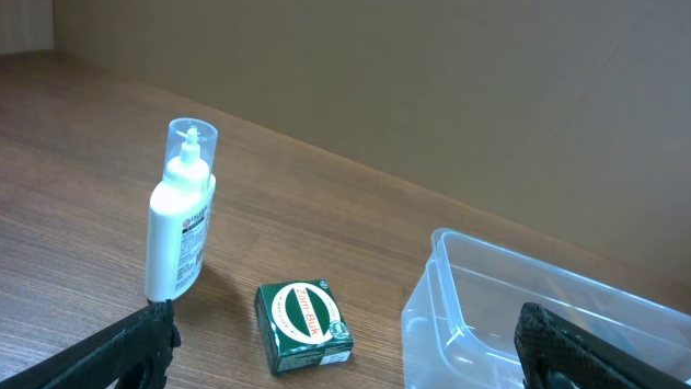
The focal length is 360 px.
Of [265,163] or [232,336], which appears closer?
[232,336]

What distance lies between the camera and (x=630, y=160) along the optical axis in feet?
1.88

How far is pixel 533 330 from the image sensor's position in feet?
0.28

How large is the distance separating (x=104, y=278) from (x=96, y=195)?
0.367 ft

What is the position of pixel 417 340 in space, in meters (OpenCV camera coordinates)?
(0.058, 0.116, 0.282)

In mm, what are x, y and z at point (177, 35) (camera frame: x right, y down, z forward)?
(-267, -253, 565)

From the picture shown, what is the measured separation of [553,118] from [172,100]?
2.027 feet

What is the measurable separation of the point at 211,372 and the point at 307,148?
1.371 ft

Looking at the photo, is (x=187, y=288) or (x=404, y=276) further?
(x=404, y=276)

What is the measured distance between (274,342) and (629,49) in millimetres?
605

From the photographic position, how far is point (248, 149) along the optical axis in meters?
0.53

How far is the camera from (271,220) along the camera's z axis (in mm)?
406

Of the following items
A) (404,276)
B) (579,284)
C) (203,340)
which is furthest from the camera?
(404,276)

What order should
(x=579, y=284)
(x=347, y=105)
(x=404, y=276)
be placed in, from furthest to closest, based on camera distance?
(x=347, y=105), (x=404, y=276), (x=579, y=284)

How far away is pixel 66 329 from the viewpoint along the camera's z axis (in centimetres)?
23.2

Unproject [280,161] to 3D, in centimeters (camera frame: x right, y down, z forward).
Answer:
(-9.7, -5.0, 53.7)

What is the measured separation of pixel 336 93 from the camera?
1.899 feet

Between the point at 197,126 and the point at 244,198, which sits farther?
the point at 244,198

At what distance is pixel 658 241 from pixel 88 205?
0.87 m

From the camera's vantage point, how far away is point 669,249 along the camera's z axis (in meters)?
0.64

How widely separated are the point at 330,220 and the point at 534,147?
0.38 metres

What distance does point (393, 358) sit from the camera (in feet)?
0.99

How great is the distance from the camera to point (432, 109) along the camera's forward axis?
0.57 m
